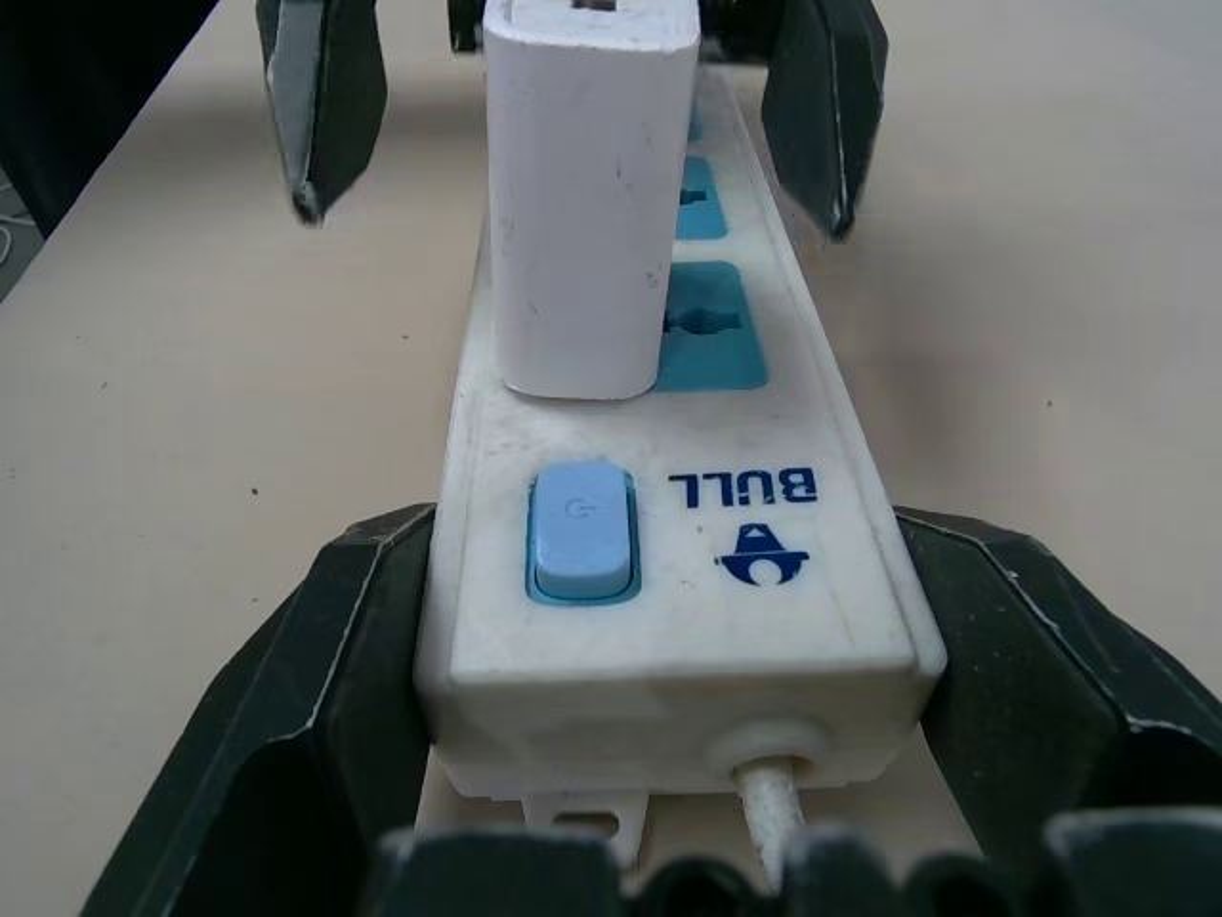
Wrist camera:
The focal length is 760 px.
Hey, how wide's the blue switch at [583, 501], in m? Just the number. 0.01
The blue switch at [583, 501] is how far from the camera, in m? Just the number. 0.09
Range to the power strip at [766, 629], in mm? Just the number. 78
